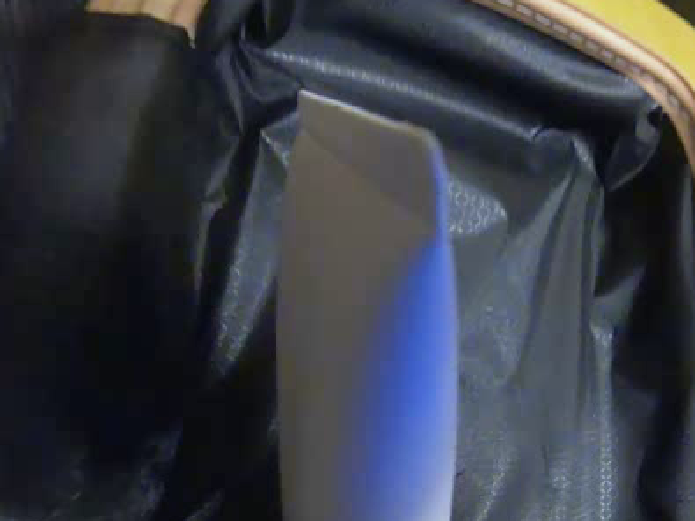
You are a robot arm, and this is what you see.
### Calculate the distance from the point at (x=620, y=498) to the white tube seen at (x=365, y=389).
164 millimetres

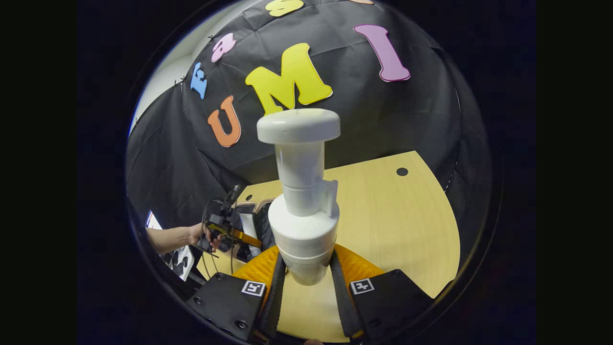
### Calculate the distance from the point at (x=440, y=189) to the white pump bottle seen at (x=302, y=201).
600 millimetres

